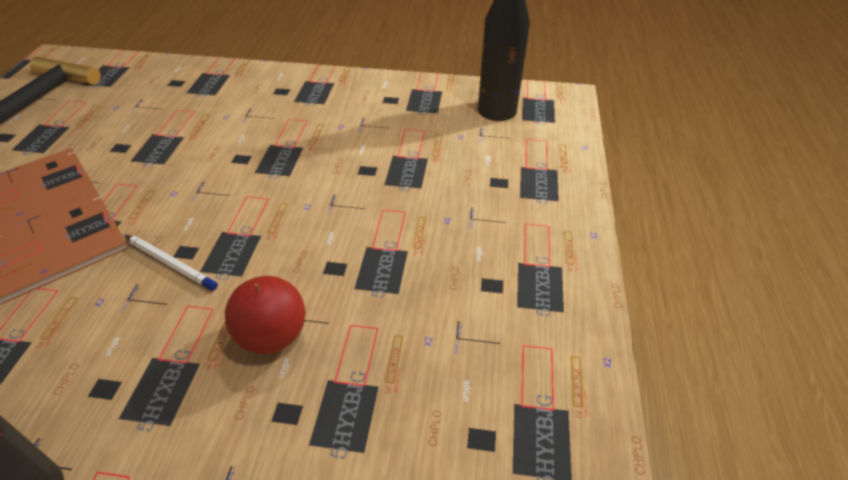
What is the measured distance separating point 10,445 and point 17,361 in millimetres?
180

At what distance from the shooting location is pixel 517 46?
2.427 ft

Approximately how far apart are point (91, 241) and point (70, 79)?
40.5cm

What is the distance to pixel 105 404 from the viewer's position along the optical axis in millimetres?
504

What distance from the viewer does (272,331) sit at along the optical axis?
1.642 feet

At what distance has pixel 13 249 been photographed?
2.044ft

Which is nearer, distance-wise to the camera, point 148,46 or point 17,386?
point 17,386

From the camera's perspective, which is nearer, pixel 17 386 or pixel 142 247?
pixel 17 386

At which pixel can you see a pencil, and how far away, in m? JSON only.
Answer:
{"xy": [172, 262], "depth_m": 0.610}

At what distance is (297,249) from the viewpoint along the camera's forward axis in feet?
2.10

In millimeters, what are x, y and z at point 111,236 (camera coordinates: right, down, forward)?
(-357, -4, 638)

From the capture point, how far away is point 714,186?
1907 millimetres

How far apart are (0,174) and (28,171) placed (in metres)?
0.03

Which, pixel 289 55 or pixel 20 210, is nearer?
pixel 20 210

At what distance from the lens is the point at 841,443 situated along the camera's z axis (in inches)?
50.25

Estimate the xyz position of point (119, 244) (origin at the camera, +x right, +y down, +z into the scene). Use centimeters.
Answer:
(-34.3, 0.5, 62.9)

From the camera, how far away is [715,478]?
122.0 cm

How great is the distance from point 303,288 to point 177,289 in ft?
0.44
